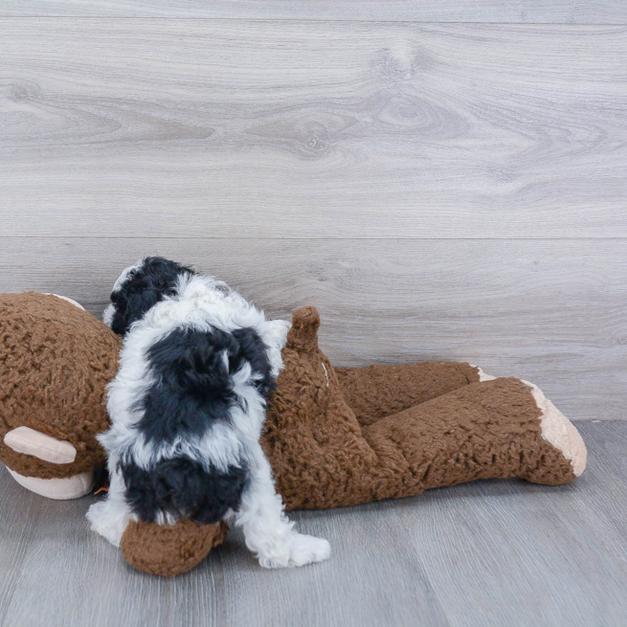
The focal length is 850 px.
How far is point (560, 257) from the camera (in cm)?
93.3
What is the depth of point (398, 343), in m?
0.964
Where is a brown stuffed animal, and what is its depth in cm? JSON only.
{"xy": [303, 431], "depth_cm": 79.7}
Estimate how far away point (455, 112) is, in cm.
89.3
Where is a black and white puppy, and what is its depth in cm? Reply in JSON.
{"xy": [193, 412], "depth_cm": 71.5}
